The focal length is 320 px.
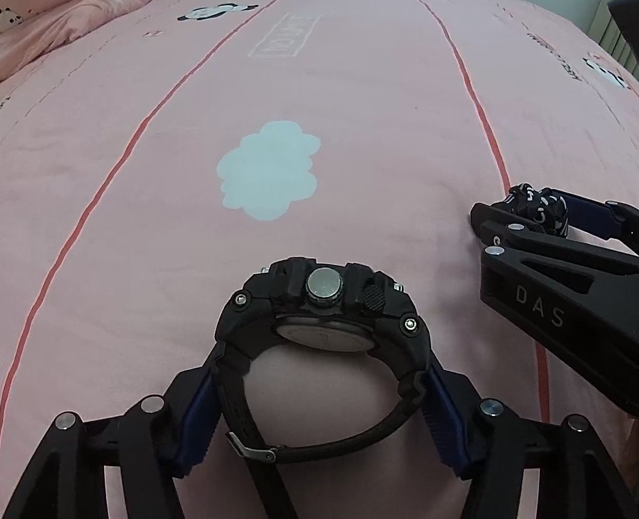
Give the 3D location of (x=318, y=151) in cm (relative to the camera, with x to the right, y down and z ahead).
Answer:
(-0.1, -6.2, 17.6)

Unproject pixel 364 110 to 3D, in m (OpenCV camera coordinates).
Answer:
(0.031, -0.101, 0.199)

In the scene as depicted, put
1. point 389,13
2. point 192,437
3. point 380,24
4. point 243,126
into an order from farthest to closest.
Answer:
point 389,13 > point 380,24 > point 243,126 > point 192,437

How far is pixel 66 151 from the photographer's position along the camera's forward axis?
0.186 meters

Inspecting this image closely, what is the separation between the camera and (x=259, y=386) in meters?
0.109

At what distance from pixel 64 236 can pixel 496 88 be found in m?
0.363

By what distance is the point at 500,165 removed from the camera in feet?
0.584

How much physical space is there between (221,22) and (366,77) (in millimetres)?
254

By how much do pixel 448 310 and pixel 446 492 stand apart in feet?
0.248

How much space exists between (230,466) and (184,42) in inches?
15.81

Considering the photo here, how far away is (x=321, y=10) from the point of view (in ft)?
1.118

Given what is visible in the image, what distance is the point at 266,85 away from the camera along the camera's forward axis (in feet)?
0.712

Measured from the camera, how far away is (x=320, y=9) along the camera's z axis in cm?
34.5

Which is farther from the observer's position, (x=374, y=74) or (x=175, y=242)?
(x=374, y=74)

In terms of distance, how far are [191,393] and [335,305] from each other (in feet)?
0.155

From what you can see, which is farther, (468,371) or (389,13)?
(389,13)

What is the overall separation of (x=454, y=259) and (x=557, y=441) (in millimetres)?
97

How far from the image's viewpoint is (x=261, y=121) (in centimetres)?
19.2

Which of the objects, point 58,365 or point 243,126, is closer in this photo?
point 58,365

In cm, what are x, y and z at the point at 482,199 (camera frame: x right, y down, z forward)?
(9.1, -3.4, 16.1)

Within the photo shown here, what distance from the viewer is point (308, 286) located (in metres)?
0.082

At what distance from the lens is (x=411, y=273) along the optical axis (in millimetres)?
136

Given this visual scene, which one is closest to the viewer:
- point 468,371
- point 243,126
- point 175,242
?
point 468,371
